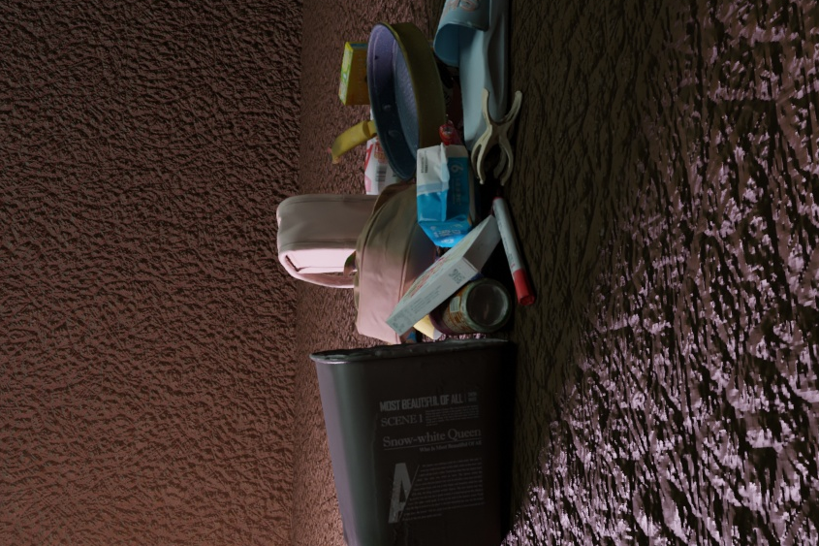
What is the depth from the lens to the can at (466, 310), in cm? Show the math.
Edge pixels: (432, 312), (511, 312)
Physical size across the line of sight ~ 8.8 cm
Size in pixels = 511 - 432 = 79 px
Focal length ~ 890 px
Distance = focal length * physical size / size in pixels = 890 * 8.8 / 79 = 99.1 cm
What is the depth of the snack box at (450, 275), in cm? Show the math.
Edge pixels: (389, 326), (499, 231)
Physical size across the line of sight ~ 16.0 cm
Size in pixels = sqrt((499 - 389)**2 + (326 - 231)**2) = 145 px
Distance = focal length * physical size / size in pixels = 890 * 16.0 / 145 = 98.2 cm
